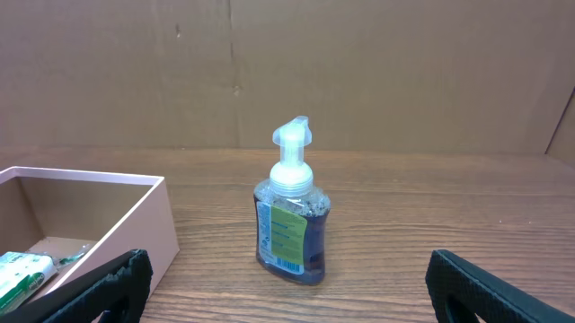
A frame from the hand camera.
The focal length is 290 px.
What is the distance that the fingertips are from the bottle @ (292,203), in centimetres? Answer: Approx. 18.1 cm.
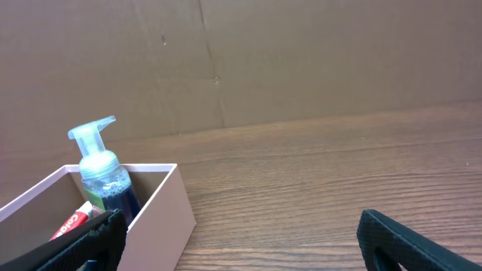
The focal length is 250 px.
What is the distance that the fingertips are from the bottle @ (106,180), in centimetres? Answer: Approx. 24.2 cm.
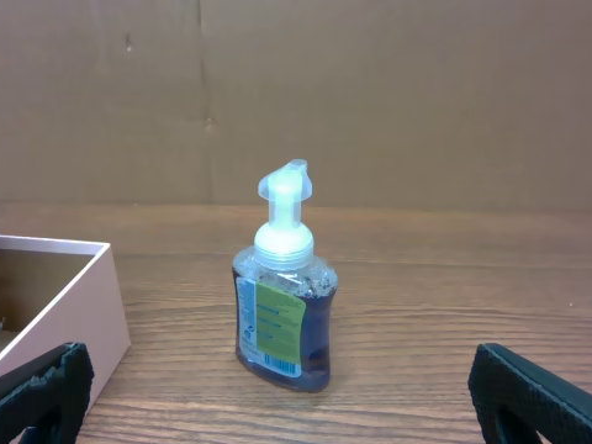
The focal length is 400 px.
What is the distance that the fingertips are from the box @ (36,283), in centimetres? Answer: Approx. 31.2 cm.
